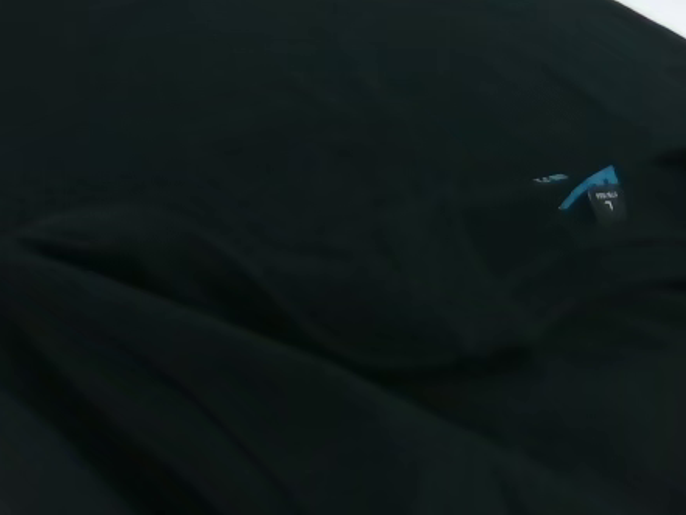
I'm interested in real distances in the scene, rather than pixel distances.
<question>The spot at x=675, y=394 and the spot at x=25, y=425: distance? Roughly is fine.</question>
<answer>Approx. 21 cm</answer>
<question>i need the depth for the spot at x=25, y=425
Roughly is fine.</question>
<answer>Approx. 26 cm</answer>
<question>What's the depth to the spot at x=221, y=36? Roughly is fine.</question>
<answer>Approx. 46 cm</answer>
<question>Give the depth of the spot at x=285, y=425 relative to the camera. Roughly is fine.</question>
<answer>Approx. 27 cm</answer>
<question>I need to know if the spot at x=675, y=394 is closer than 70 cm to the camera. True or false?</question>
<answer>True</answer>
<question>Figure out the depth difference between the spot at x=126, y=187 and the closer spot at x=122, y=338
Roughly is fine.</question>
<answer>Approx. 6 cm</answer>
<question>How far does the camera sit from the spot at x=378, y=367? Roughly is fine.</question>
<answer>Approx. 30 cm</answer>
